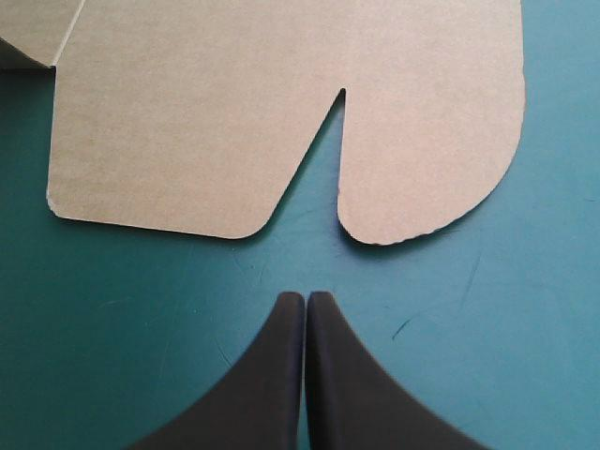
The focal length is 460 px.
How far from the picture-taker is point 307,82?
0.836 feet

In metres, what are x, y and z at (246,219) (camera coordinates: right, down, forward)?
(-0.027, 0.008, 0.235)

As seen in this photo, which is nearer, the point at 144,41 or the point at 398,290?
the point at 398,290

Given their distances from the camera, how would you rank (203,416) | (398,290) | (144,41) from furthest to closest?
(144,41), (398,290), (203,416)

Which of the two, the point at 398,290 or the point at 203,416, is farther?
the point at 398,290

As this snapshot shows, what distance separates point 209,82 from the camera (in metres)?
0.267

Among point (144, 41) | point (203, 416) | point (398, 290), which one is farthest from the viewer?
point (144, 41)

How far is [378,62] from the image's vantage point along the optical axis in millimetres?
252

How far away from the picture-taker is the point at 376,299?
0.206 metres

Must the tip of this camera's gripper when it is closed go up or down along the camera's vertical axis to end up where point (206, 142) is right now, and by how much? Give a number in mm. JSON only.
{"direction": "up", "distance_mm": 65}

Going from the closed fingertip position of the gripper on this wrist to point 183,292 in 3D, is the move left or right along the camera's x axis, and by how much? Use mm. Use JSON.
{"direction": "left", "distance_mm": 58}

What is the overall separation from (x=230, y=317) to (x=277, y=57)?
0.476ft

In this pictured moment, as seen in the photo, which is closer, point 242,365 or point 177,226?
point 242,365

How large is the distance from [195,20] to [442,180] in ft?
0.582

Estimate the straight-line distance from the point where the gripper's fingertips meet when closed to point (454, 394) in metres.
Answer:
0.097

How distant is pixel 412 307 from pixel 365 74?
12.5 cm

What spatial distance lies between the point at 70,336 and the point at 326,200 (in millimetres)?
141

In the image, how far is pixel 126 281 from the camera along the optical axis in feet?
0.767

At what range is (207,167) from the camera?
0.248m

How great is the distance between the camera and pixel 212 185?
244 millimetres

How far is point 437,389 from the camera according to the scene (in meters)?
0.187

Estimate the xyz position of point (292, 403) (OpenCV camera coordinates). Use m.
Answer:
(-0.001, 0.031, 0.072)

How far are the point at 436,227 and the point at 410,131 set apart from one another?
0.052 meters

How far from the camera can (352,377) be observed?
0.261 feet

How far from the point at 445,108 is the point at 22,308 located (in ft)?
0.769

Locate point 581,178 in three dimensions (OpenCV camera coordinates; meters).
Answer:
(0.128, -0.011, 0.213)

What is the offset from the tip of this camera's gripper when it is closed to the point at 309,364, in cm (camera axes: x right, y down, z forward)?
(0.1, 0.2, -2.4)
